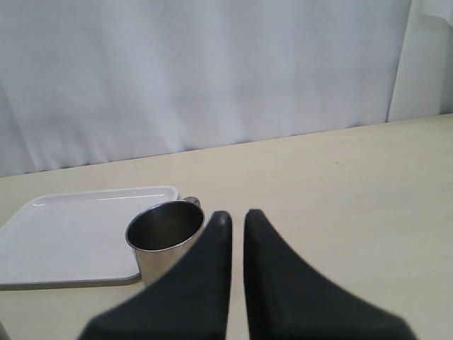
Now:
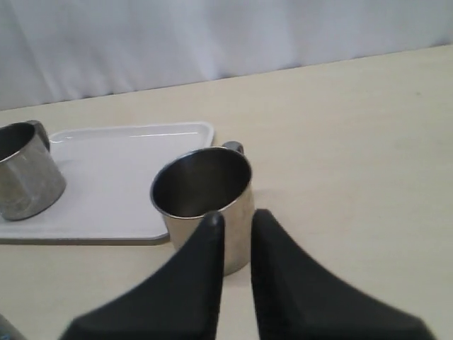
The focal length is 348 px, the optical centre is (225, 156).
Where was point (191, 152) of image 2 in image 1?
[159, 205]
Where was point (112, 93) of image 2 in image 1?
[88, 163]
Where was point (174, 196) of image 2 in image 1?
[144, 240]
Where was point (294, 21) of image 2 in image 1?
[242, 107]
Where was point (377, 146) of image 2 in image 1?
[304, 202]
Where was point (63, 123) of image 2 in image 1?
[42, 189]
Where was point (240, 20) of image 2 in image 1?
[199, 106]
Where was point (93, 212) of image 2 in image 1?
[71, 261]
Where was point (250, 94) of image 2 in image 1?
[209, 163]
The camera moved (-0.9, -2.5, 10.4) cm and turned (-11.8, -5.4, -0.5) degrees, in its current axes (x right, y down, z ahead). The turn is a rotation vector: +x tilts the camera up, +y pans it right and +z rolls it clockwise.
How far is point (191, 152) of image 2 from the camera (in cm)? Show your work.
In image 1: (159, 205)
Lens distortion: small
Without the rotation = (159, 205) rotated by (11.8, 5.4, 0.5) degrees = (193, 132)
Parallax in y = 132 − 152 = -20 px
Pixels from centre = 132 − 156 = -24 px
Depth = (focal length × move down − pixels from centre × move ahead) / parallax = (348 × (-2.5) − (-24) × 10.4) / (-20) = (-870 − (-249.6)) / (-20) = -620.4 / (-20) = 31.0 cm
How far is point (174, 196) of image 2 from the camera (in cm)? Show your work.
In image 1: (144, 240)
Lens distortion: small
Without the rotation = (144, 240) rotated by (11.8, 5.4, 0.5) degrees = (179, 165)
Parallax in y = 165 − 196 = -31 px
Pixels from centre = 165 − 156 = 9 px
Depth = (focal length × move down − pixels from centre × move ahead) / parallax = (348 × (-2.5) − 9 × 10.4) / (-31) = (-870 − 93.6) / (-31) = -963.6 / (-31) = 31.1 cm
